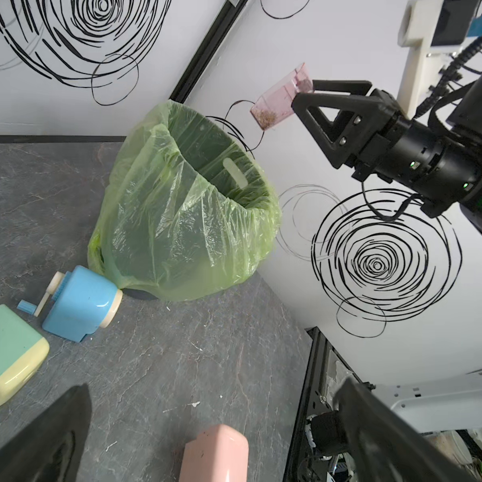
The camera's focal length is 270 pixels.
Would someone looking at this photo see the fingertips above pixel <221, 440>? yes
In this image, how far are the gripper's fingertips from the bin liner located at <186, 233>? 20.9 centimeters
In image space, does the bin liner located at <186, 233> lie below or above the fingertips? above
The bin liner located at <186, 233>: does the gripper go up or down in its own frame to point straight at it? down
